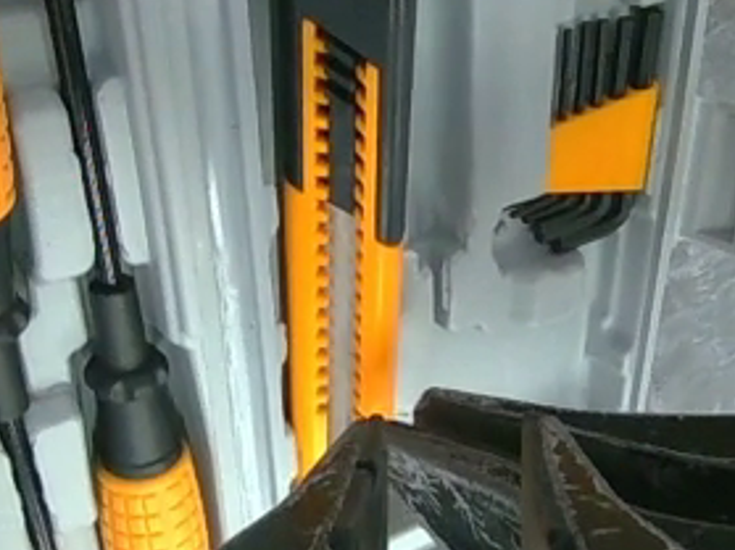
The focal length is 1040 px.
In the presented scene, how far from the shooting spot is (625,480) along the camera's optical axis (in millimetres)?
182

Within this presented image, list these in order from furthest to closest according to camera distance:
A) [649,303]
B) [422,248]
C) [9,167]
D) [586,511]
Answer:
[649,303]
[422,248]
[9,167]
[586,511]

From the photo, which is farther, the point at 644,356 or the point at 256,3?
the point at 644,356

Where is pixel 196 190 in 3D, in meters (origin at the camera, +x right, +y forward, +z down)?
(-0.031, 0.191, -0.015)

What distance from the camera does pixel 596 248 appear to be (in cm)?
28.2

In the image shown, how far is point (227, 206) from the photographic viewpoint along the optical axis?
196 millimetres

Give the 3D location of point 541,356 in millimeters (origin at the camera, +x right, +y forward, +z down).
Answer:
(51, 297, 24)

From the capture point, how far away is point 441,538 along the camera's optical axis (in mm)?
203

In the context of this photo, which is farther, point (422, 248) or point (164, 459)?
point (422, 248)

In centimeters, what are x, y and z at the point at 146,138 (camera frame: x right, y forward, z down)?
(-3.8, 18.3, -2.4)

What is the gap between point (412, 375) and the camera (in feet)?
0.86

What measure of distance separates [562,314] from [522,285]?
0.71 inches

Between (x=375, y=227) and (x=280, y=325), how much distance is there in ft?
0.10

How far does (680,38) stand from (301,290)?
0.11 metres

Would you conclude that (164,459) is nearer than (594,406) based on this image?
Yes

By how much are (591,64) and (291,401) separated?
0.10 metres

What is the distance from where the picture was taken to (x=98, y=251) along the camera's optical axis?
7.57 inches

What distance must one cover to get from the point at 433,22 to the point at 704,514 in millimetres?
113

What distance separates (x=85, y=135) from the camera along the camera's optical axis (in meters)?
0.18

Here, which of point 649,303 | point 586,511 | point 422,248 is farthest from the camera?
point 649,303

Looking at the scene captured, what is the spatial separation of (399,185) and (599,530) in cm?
11.9

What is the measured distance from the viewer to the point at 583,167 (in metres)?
0.25

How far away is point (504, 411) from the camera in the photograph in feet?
0.66
